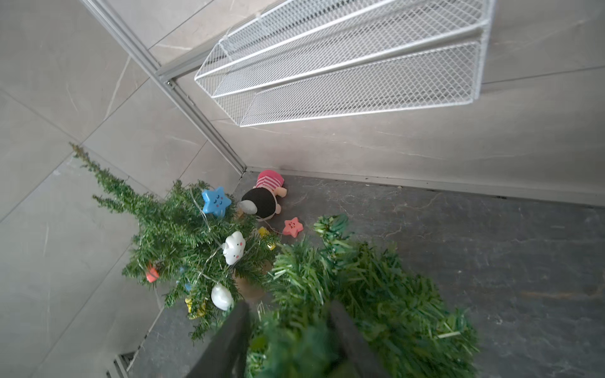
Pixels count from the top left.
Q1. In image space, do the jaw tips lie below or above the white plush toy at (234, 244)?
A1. Below.

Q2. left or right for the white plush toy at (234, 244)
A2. Left.

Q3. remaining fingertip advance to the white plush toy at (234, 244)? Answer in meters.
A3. Approximately 0.228 m.

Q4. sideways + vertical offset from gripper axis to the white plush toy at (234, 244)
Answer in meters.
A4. 0.103 m left, 0.159 m down.

